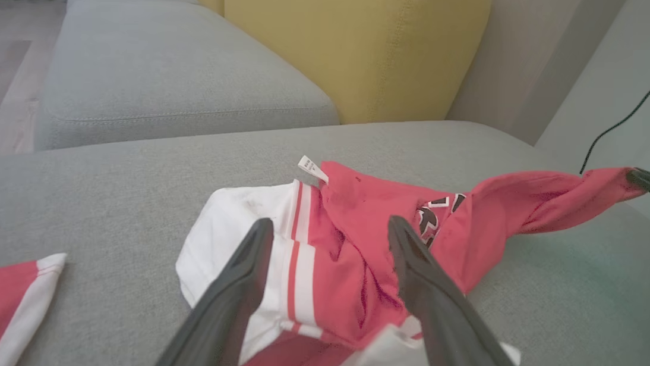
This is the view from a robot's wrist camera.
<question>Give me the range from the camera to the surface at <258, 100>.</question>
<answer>It's 58.0 cm away.</answer>
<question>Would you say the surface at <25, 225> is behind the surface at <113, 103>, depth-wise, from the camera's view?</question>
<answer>No</answer>
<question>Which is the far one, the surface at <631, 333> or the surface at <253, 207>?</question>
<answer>The surface at <631, 333> is more distant.</answer>
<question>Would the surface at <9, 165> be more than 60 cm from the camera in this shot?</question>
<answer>No</answer>
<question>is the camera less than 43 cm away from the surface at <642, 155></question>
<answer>No</answer>
